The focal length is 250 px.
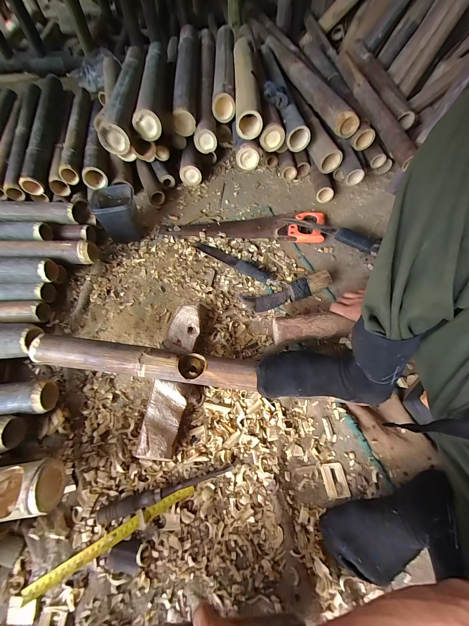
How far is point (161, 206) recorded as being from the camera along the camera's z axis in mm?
840

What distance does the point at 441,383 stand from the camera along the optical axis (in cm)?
34.5

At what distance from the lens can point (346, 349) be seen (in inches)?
23.02

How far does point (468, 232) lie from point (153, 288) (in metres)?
0.63

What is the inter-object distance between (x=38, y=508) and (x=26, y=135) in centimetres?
107.5

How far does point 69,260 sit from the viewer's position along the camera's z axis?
2.107ft

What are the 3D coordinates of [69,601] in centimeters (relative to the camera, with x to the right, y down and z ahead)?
(-25.8, 45.2, 39.6)

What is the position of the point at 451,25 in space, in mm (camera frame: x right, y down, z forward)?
(715, -949, 833)

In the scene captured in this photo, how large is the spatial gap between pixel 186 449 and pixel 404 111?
115.0cm

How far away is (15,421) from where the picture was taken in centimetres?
46.8

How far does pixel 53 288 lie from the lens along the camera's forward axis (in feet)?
2.16

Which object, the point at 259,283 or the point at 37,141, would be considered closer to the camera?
the point at 259,283

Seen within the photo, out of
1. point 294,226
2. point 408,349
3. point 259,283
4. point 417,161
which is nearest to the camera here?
point 417,161

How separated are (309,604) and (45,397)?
0.57m

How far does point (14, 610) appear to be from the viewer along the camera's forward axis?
392mm

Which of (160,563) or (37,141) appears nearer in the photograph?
(160,563)

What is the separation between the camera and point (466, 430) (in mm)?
292

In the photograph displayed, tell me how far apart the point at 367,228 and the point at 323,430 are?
1.996ft

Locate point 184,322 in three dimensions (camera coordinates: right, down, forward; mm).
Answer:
(-115, 21, 583)

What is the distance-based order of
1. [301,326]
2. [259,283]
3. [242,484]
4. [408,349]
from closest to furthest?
[408,349]
[242,484]
[301,326]
[259,283]

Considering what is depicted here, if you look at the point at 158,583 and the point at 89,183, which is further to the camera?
the point at 89,183

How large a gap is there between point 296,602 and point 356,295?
0.55 meters

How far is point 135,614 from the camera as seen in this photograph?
0.39 meters
